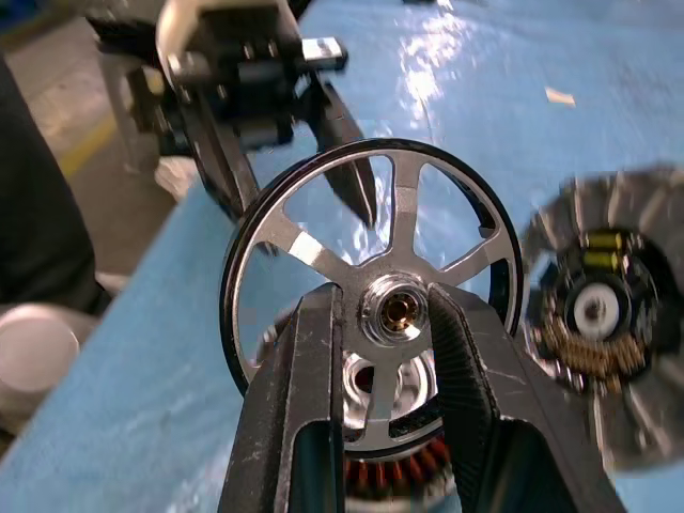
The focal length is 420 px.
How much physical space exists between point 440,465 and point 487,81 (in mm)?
402

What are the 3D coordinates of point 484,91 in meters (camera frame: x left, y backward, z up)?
(-0.147, -0.420, 0.166)

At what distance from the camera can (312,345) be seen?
0.239ft

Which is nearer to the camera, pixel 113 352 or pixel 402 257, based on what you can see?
pixel 402 257

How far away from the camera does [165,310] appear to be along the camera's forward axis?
221 mm

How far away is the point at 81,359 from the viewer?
0.199 meters

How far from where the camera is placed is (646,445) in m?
0.103

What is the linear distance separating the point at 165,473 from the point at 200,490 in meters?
0.016

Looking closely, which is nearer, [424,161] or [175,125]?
[424,161]

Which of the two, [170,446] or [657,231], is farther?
[170,446]

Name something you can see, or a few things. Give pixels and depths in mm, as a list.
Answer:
- spoked rotor [374, 294]: 104 mm

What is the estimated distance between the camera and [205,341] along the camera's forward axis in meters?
0.210

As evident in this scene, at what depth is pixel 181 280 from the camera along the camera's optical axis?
235mm

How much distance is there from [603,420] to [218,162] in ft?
0.490

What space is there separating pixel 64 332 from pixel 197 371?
208 millimetres

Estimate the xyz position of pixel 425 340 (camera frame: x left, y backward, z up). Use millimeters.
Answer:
(-23, -108, -21)

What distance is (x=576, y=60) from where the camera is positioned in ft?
1.606

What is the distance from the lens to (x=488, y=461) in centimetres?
6.2
